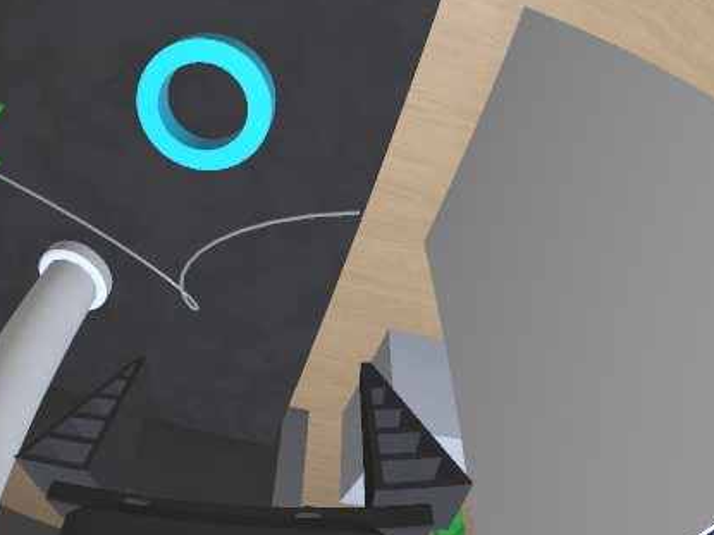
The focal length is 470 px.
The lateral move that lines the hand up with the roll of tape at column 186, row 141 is 9 cm to the left.
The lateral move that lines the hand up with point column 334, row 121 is 3 cm to the right.
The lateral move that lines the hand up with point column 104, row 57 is 17 cm to the left.
